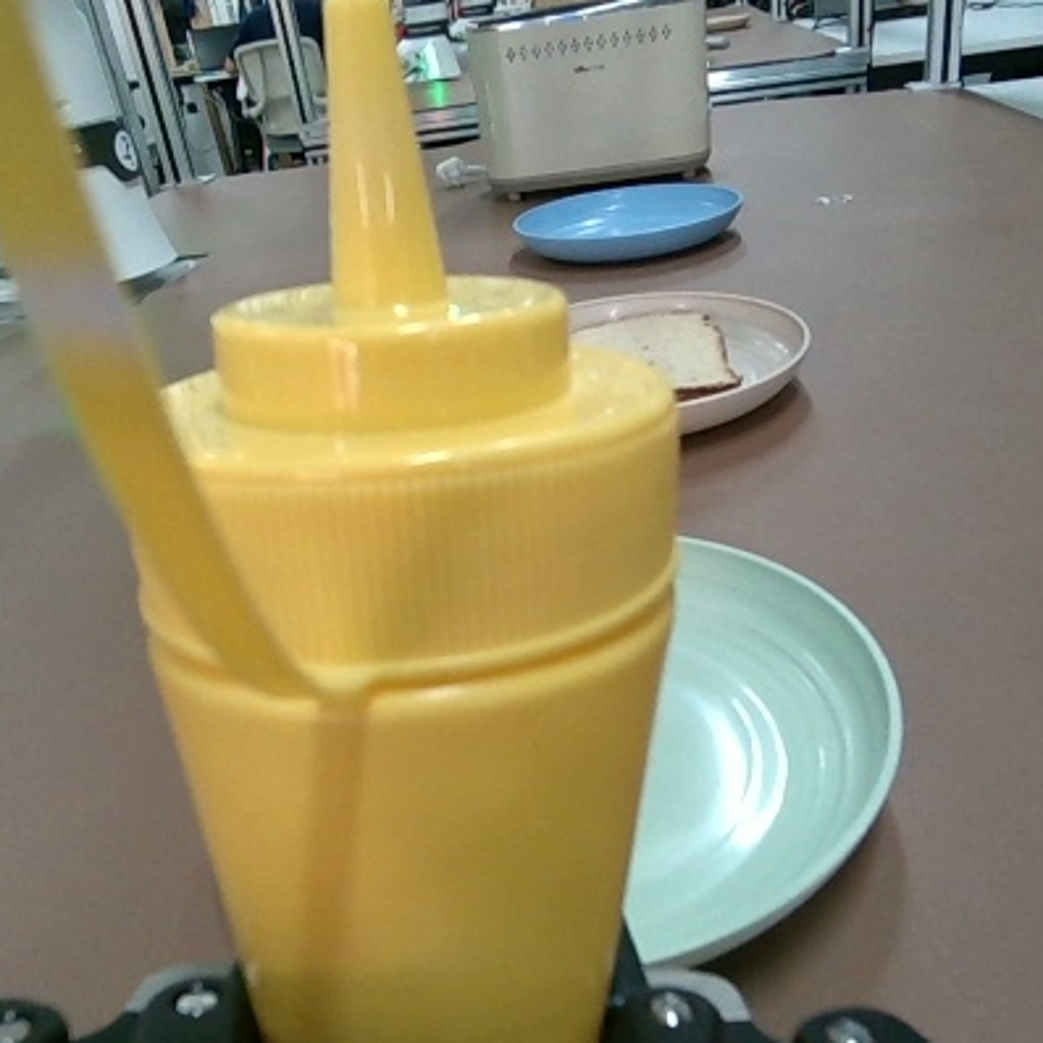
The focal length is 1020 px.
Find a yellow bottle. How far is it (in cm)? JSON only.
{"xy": [442, 487], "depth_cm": 7.2}
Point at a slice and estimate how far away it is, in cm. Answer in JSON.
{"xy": [681, 342], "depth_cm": 58.2}
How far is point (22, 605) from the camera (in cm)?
45.2
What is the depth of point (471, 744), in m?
0.08
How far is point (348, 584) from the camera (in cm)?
7.3
